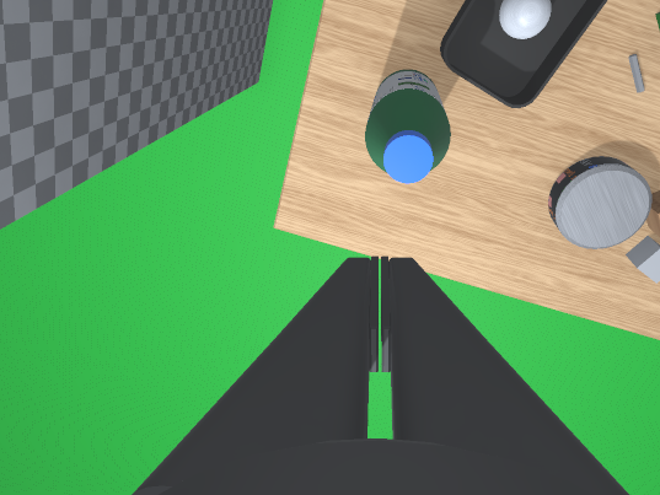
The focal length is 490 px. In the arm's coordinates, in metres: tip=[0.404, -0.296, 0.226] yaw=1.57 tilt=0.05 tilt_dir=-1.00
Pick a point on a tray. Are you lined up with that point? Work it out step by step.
Tray: pixel (538, 54)
Spot straight below the gripper: (394, 111)
Offset right in the picture ≈ 0.124 m
Offset up in the picture ≈ 0.020 m
Picture right, in the arm's axes = (cos(yaw), sin(yaw)) = (cos(1.57), sin(1.57)) = (0.001, 1.000)
Picture up, in the arm's axes = (-sin(yaw), cos(yaw)) = (-1.000, 0.001)
Move = offset right × picture right + offset up × picture up = 0.124 × (0.001, 1.000) + 0.020 × (-1.000, 0.001) = (-0.020, 0.124) m
Goal = tip + move = (0.404, -0.296) + (-0.020, 0.124) = (0.384, -0.172) m
Distance to move = √((-0.020)² + 0.124²) = 0.126 m
Lined up (within 0.02 m)? 0.126 ≥ 0.02, so no
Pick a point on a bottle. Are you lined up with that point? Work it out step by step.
Bottle: pixel (408, 120)
Spot straight below the gripper: (394, 111)
Offset right in the picture ≈ 0.010 m
Offset up in the picture ≈ -0.004 m
Picture right, in the arm's axes = (cos(yaw), sin(yaw)) = (cos(1.57), sin(1.57)) = (0.001, 1.000)
Picture up, in the arm's axes = (-sin(yaw), cos(yaw)) = (-1.000, 0.001)
Move = offset right × picture right + offset up × picture up = 0.010 × (0.001, 1.000) + (-0.004) × (-1.000, 0.001) = (0.004, 0.010) m
Goal = tip + move = (0.404, -0.296) + (0.004, 0.010) = (0.408, -0.286) m
Distance to move = √(0.004² + 0.010²) = 0.011 m
Lined up (within 0.02 m)? 0.011 < 0.02, so yes
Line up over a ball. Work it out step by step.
Ball: pixel (525, 11)
Spot straight below the gripper: (394, 111)
Offset right in the picture ≈ 0.099 m
Offset up in the picture ≈ 0.055 m
Picture right, in the arm's axes = (cos(yaw), sin(yaw)) = (cos(1.57), sin(1.57)) = (0.001, 1.000)
Picture up, in the arm's axes = (-sin(yaw), cos(yaw)) = (-1.000, 0.001)
Move = offset right × picture right + offset up × picture up = 0.099 × (0.001, 1.000) + 0.055 × (-1.000, 0.001) = (-0.055, 0.099) m
Goal = tip + move = (0.404, -0.296) + (-0.055, 0.099) = (0.349, -0.197) m
Distance to move = √((-0.055)² + 0.099²) = 0.113 m
Already lined up (within 0.02 m)? 0.113 ≥ 0.02, so no
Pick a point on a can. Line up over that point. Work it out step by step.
Can: pixel (599, 202)
Spot straight below the gripper: (394, 111)
Offset right in the picture ≈ 0.187 m
Offset up in the picture ≈ -0.105 m
Picture right, in the arm's axes = (cos(yaw), sin(yaw)) = (cos(1.57), sin(1.57)) = (0.001, 1.000)
Picture up, in the arm's axes = (-sin(yaw), cos(yaw)) = (-1.000, 0.001)
Move = offset right × picture right + offset up × picture up = 0.187 × (0.001, 1.000) + (-0.105) × (-1.000, 0.001) = (0.105, 0.187) m
Goal = tip + move = (0.404, -0.296) + (0.105, 0.187) = (0.509, -0.109) m
Distance to move = √(0.105² + 0.187²) = 0.214 m
Already lined up (within 0.02 m)? 0.214 ≥ 0.02, so no
